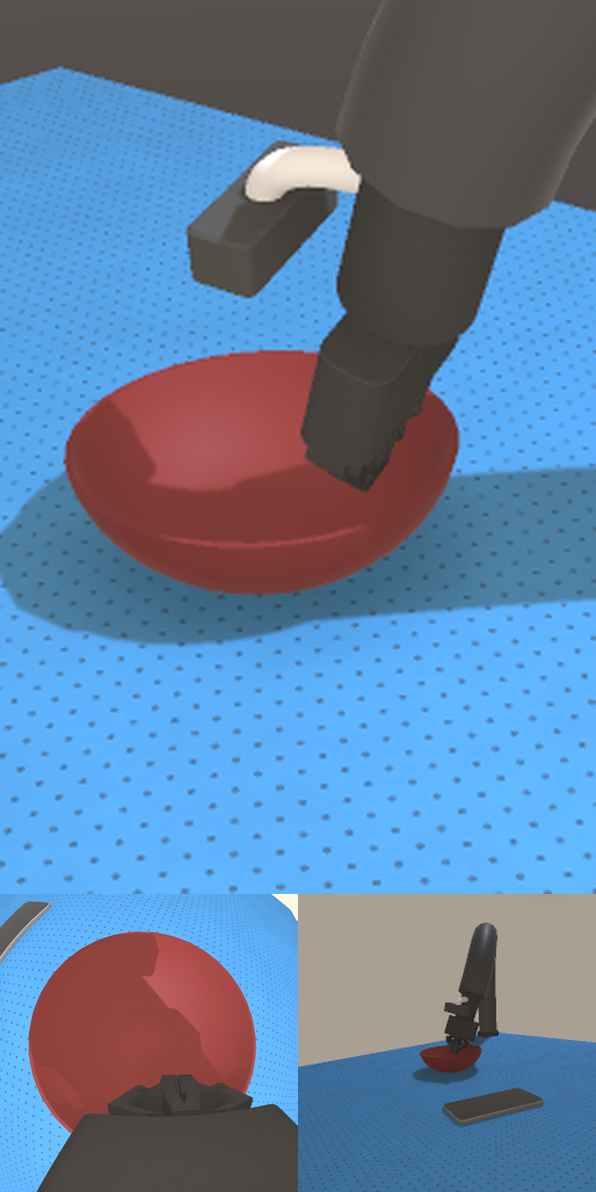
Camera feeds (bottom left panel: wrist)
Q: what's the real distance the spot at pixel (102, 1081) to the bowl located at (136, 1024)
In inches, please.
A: 2.2 in
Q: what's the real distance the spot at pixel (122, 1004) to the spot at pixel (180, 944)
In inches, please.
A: 2.8 in
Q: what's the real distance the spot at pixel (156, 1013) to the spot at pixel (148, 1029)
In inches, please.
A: 0.6 in
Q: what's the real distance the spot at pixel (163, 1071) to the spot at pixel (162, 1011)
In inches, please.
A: 2.1 in
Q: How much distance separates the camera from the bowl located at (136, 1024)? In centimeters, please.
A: 13.7 cm
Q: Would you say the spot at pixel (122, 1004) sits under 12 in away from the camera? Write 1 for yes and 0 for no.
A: 1
